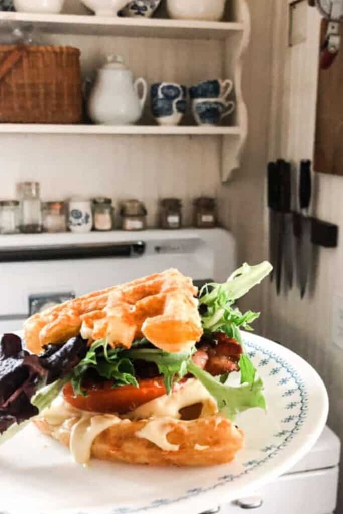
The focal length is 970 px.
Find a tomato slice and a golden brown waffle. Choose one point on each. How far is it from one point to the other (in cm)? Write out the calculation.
Tomato slice: at (115, 396), depth ≈ 55.9 cm
Golden brown waffle: at (142, 451), depth ≈ 53.5 cm
Gap across the image ≈ 3.1 cm
Depth gap = 55.9 - 53.5 = 2.4 cm
Total distance = sqrt(gap across the image^2 + depth gap^2) = sqrt(3.1^2 + 2.4^2) = 3.9 cm
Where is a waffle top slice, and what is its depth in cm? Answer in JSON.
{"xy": [124, 315], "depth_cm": 54.6}
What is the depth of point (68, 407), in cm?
57.3
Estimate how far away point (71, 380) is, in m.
0.554
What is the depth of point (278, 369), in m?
0.634
